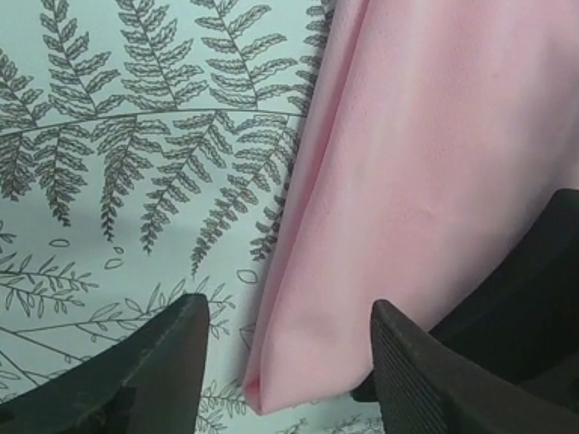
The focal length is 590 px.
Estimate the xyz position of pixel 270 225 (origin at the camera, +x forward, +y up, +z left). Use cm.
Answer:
(19.3, -0.3, 0.6)

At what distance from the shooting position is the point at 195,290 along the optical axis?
0.613ft

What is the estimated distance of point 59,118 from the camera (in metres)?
0.145

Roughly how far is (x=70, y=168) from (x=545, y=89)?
0.173 m

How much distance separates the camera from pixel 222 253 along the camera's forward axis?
0.614 feet

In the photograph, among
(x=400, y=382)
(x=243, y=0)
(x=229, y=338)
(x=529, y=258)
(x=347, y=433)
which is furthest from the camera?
(x=347, y=433)

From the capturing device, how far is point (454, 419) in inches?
2.89

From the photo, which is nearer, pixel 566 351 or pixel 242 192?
pixel 242 192

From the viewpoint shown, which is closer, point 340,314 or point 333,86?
point 333,86

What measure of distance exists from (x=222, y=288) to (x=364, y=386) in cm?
8.9

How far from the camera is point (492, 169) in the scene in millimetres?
224

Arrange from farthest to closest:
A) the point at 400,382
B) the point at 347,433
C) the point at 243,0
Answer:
1. the point at 347,433
2. the point at 243,0
3. the point at 400,382

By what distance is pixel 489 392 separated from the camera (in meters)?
0.085

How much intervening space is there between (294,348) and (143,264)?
63 millimetres

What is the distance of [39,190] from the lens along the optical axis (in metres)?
0.149

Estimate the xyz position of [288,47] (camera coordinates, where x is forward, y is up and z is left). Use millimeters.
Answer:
(171, 48, 0)

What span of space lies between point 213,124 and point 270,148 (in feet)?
0.070

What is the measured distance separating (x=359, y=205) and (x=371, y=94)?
37 mm

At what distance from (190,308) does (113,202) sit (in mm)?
45

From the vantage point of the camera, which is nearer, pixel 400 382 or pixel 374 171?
pixel 400 382

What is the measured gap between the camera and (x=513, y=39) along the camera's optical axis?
215mm

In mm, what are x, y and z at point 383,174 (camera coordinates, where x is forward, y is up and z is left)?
(205, 15, -32)

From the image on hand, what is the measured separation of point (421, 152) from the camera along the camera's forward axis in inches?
8.27
